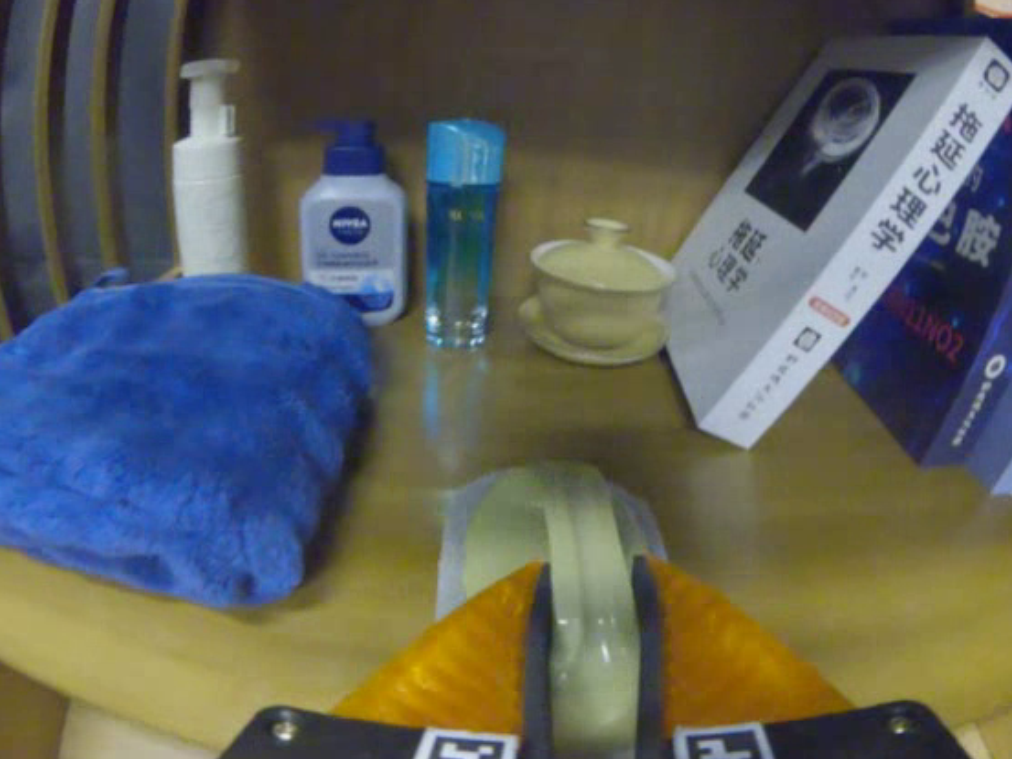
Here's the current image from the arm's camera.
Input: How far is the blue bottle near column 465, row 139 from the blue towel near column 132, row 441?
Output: 21.5 cm
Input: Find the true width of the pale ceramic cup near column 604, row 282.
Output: 7.1 cm
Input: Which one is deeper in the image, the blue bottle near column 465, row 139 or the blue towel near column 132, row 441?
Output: the blue bottle
